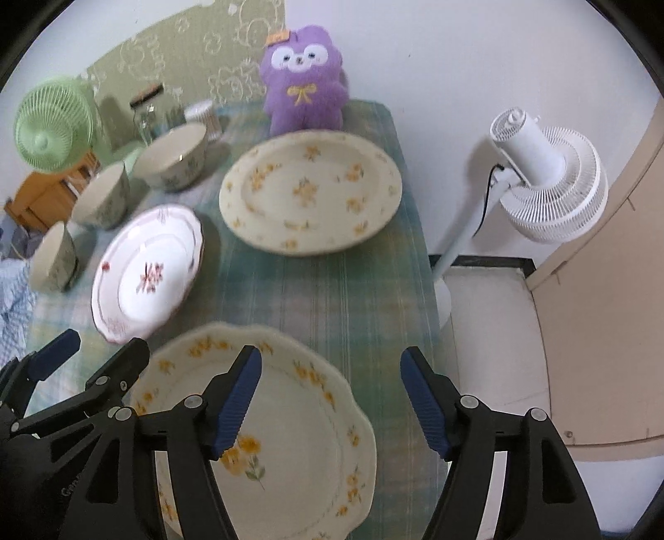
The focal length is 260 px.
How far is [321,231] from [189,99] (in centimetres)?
49.2

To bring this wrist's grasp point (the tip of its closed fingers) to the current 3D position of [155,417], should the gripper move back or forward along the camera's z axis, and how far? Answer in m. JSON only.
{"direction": "back", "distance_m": 0.063}

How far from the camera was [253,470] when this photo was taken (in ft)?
0.54

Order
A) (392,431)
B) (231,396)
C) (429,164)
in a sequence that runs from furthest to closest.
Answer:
(429,164) > (392,431) > (231,396)

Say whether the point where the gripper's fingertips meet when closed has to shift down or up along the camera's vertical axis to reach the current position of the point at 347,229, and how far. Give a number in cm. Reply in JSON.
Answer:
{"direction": "up", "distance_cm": 8.8}

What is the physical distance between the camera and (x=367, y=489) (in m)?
0.14

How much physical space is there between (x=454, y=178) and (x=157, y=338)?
74.6 centimetres

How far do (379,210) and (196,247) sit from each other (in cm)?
18.8

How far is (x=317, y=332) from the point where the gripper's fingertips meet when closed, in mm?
95

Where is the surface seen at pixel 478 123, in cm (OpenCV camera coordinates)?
(35.0, -38.0, 43.9)

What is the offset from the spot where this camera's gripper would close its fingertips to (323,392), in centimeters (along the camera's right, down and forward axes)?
(-0.6, 4.4, 4.9)

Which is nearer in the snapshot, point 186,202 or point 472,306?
point 186,202

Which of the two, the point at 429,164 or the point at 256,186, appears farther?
the point at 429,164

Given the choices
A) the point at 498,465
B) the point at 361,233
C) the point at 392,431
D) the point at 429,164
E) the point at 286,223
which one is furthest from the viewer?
the point at 498,465

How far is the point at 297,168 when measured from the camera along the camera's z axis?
1.013ft

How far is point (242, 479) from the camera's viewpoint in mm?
162

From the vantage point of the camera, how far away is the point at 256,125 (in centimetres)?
39.0

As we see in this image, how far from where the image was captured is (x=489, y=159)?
0.53 metres

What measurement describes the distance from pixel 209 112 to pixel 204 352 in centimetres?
39.2

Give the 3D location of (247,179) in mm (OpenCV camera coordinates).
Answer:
(-100, -127, 279)

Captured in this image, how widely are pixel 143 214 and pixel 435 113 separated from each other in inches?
23.07

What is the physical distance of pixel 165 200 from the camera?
12.45 inches

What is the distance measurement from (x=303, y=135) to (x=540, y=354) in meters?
1.25

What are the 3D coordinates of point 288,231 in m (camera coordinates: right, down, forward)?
(-0.039, -0.050, 0.236)

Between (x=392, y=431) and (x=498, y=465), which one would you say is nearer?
(x=392, y=431)

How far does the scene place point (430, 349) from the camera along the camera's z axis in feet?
0.69

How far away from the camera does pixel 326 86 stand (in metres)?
0.31
